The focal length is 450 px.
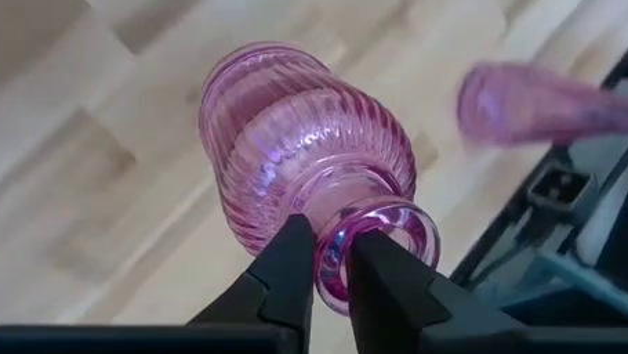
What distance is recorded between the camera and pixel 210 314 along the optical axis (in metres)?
0.06

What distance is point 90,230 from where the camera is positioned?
0.833ft

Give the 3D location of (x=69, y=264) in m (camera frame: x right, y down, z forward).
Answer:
(-0.141, 0.051, 0.252)

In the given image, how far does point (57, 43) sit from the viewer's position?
0.23 meters

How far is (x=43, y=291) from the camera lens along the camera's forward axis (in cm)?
24.8

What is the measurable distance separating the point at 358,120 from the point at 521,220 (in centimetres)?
37.2

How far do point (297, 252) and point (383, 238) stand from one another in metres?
0.02

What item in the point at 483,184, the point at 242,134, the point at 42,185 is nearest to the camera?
the point at 242,134

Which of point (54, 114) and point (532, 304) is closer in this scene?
point (54, 114)

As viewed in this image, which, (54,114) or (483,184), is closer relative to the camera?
(54,114)

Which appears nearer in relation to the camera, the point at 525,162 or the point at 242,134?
the point at 242,134

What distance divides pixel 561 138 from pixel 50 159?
34.7cm

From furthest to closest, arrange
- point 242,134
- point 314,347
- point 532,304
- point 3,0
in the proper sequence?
point 532,304 > point 314,347 > point 3,0 > point 242,134

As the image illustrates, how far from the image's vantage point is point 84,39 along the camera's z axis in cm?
23.1

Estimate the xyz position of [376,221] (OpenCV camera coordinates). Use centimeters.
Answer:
(1.4, 1.0, 10.3)

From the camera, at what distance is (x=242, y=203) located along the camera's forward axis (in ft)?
0.41

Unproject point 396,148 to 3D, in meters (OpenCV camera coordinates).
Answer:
(0.024, -0.008, 0.130)

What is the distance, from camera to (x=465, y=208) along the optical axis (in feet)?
1.36

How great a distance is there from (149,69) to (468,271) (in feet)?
1.10

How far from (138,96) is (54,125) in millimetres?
47

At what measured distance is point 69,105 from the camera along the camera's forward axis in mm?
235

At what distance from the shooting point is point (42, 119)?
22.9cm

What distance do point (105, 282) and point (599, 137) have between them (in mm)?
344
